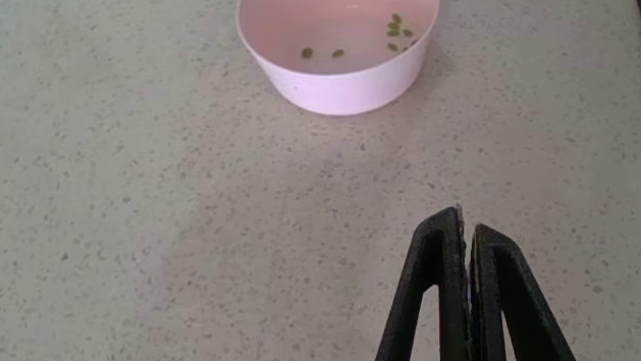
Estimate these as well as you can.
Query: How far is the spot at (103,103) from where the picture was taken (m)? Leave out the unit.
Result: 0.460
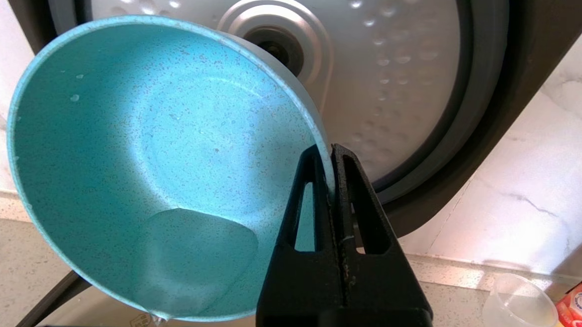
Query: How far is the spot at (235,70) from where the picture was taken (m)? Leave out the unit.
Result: 0.140
